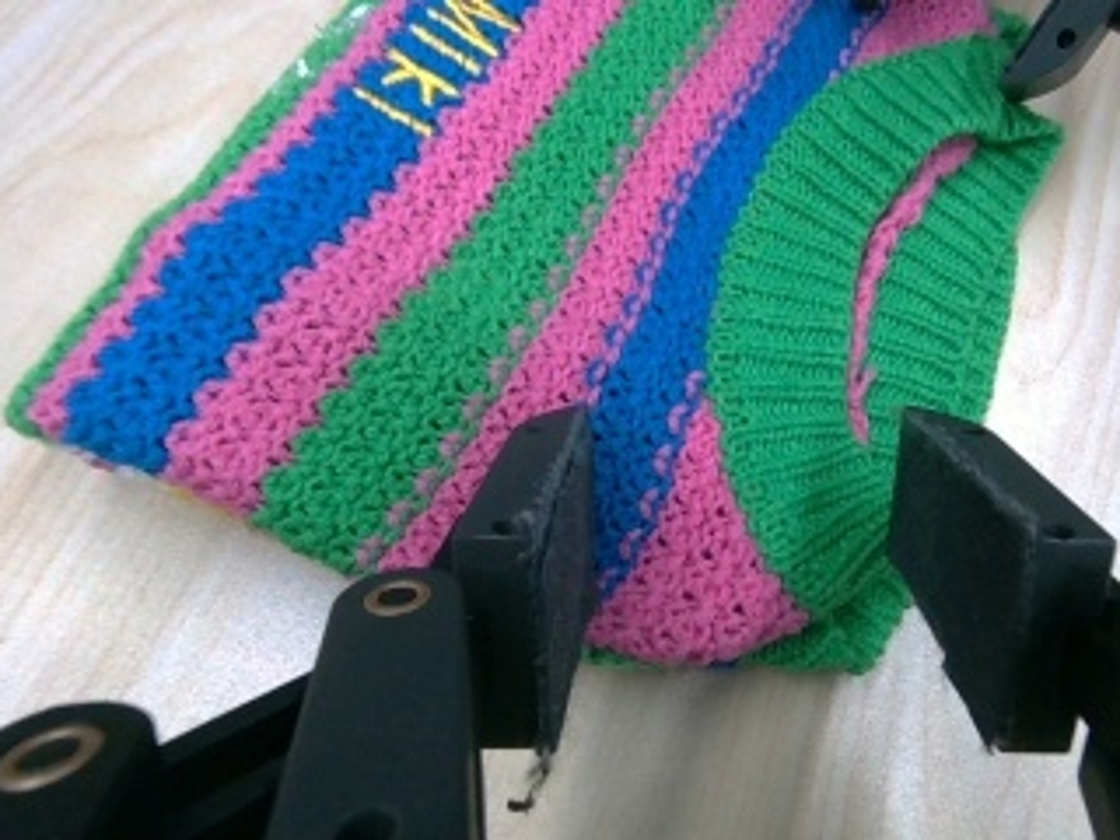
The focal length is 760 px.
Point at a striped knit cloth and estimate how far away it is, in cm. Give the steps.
Position in the image: (649, 211)
Endpoints: (233, 140), (989, 395)
Apparent span = √((989 - 233)² + (395 - 140)²) = 798 px
True span ≈ 12.3 cm
Depth = focal length · true span / apparent span = 760 · 12.3 / 798 = 11.7 cm
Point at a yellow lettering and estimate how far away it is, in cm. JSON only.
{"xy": [407, 71], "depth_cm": 12.7}
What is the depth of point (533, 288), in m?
0.119
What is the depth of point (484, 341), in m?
0.113
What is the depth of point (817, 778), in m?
0.108
